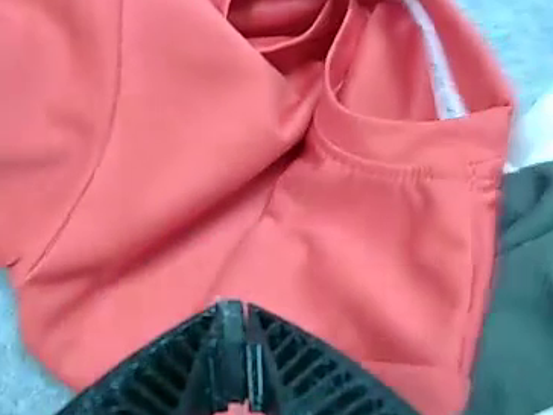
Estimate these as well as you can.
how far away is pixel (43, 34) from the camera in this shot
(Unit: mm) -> 203
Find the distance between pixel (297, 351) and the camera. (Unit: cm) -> 11.4
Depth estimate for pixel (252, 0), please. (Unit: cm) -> 21.1
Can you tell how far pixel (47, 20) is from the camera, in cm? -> 20.3
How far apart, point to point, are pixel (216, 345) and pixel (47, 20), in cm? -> 12.9
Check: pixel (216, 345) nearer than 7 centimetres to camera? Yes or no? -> no
